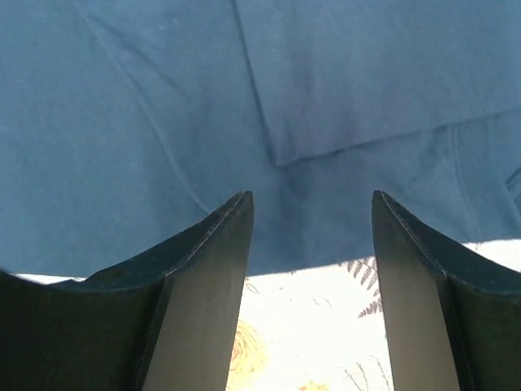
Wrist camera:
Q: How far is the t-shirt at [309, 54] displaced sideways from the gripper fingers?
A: Probably 0.2 centimeters left.
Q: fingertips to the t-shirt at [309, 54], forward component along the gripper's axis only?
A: 7.8 centimeters from the fingertips.
